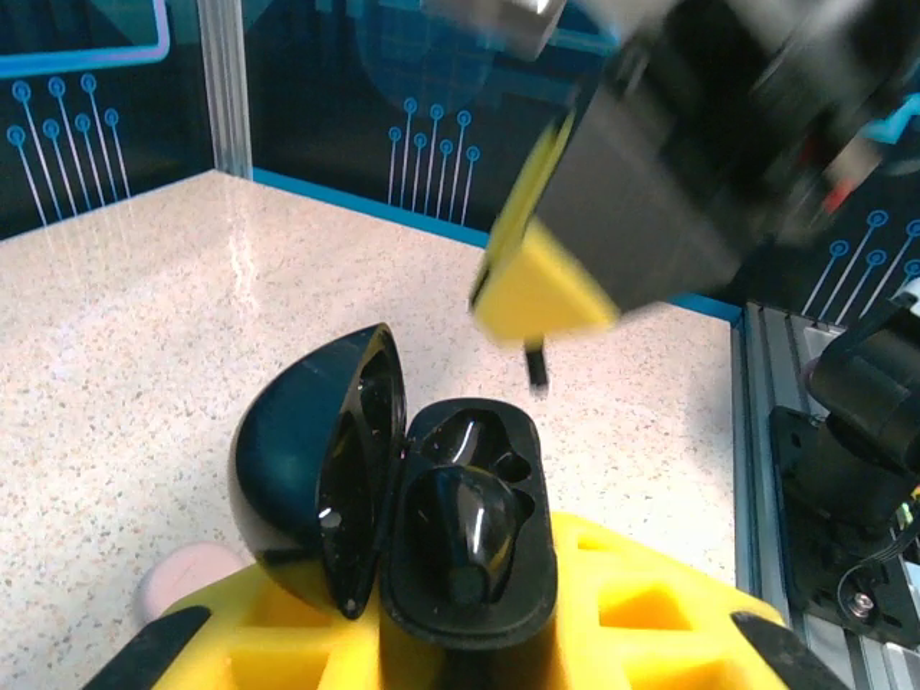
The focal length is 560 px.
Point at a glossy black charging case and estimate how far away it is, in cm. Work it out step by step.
Position in the image: (342, 495)
Opposite edges: (253, 405), (556, 595)
Span in the image = √((556 − 253)² + (595 − 405)²) = 358 px
True span ≈ 3.9 cm
Distance = focal length × true span / span in the image = 560 × 3.9 / 358 = 6.1 cm
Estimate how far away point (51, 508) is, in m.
0.319
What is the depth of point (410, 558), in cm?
6.3
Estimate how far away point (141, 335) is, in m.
0.459
